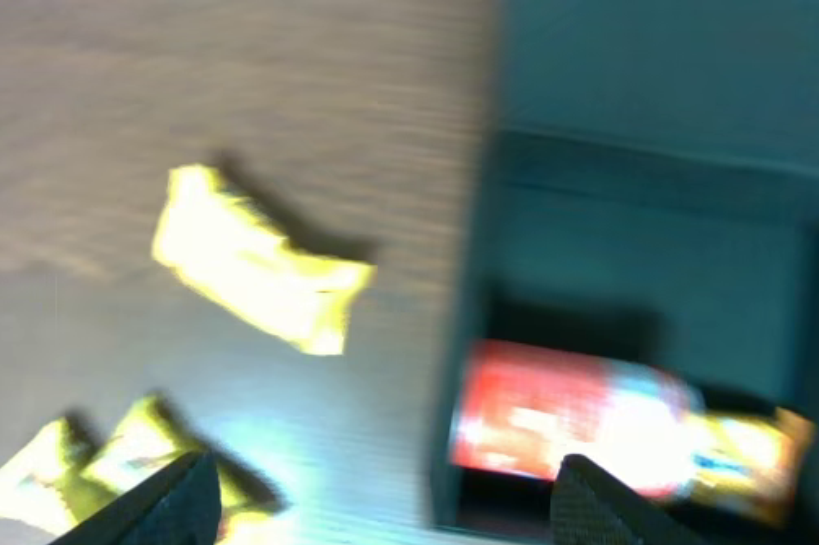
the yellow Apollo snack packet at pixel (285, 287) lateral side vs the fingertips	left
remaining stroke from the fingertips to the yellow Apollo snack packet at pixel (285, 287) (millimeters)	185
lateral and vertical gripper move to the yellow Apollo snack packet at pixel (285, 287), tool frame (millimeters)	51 to the left, then 50 down
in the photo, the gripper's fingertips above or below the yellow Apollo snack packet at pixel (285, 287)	below
